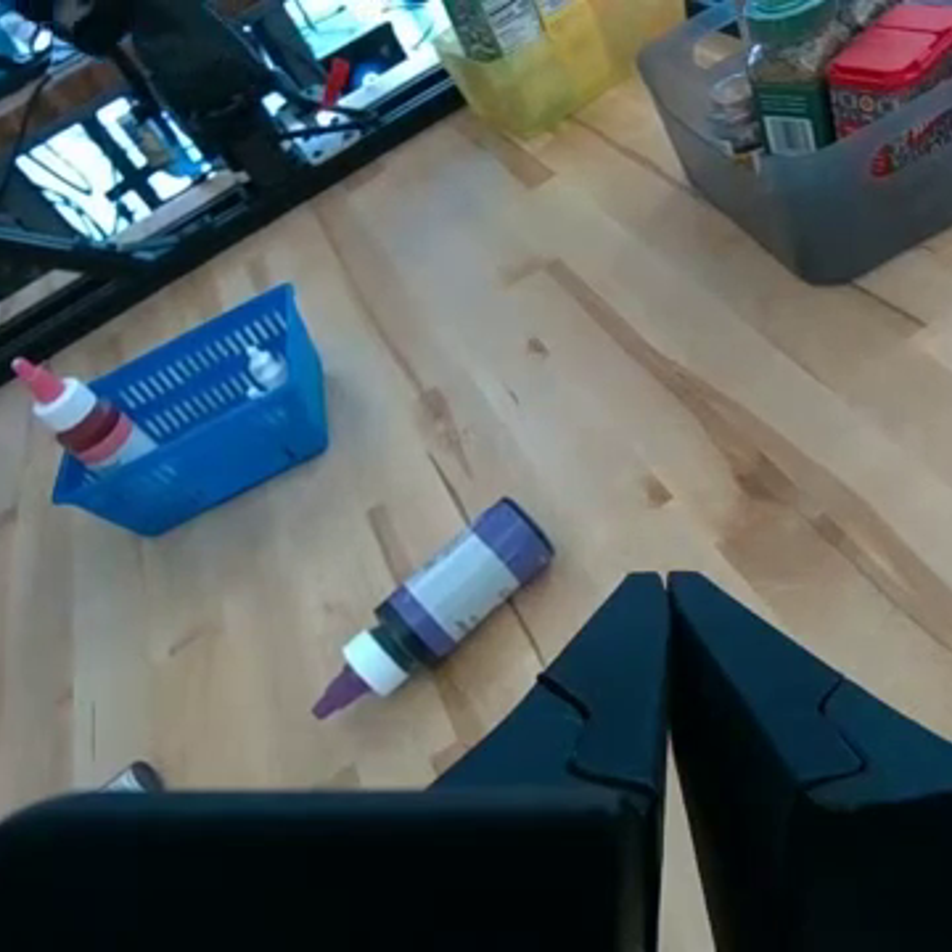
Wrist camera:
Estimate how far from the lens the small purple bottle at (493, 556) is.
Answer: Maybe 14.2 inches.
